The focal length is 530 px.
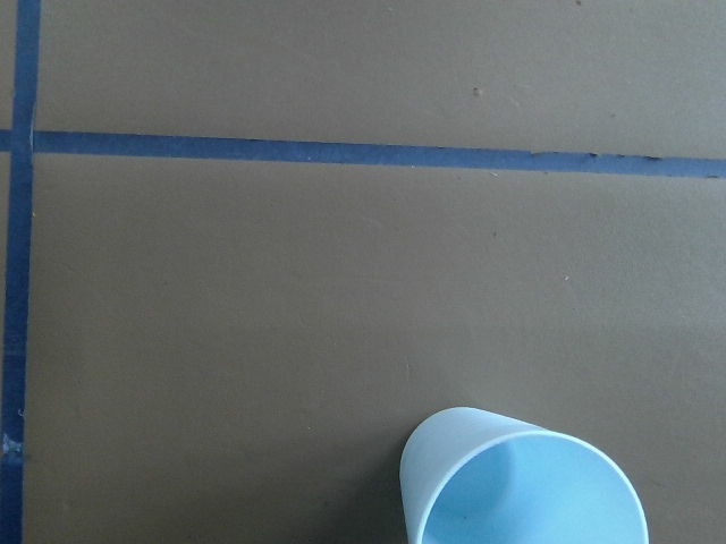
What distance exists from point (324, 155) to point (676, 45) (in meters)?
0.191

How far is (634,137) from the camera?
10.45 inches

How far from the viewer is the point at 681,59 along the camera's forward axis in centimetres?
27.0

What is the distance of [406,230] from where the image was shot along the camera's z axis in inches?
9.87

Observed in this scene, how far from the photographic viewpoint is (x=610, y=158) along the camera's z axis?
0.264m

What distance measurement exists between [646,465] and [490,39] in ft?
0.733

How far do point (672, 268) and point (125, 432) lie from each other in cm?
27.2

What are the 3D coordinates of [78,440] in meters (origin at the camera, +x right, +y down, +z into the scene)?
(-0.125, 0.073, 0.231)

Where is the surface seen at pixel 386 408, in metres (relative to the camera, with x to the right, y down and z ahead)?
(0.011, 0.062, 0.246)

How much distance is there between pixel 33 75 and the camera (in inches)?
9.25

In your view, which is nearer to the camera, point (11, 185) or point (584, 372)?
point (11, 185)

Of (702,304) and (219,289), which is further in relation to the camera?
(702,304)

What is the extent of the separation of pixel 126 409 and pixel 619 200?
25.4cm

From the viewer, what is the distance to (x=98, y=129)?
0.778ft

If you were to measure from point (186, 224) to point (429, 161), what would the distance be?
4.61 inches

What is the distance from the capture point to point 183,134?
0.791 ft

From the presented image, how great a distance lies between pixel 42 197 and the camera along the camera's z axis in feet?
0.765

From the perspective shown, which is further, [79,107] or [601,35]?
[601,35]

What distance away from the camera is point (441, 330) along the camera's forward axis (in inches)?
9.86

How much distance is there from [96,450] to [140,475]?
2.2cm

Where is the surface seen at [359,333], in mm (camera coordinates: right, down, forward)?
(-2, 27, 246)
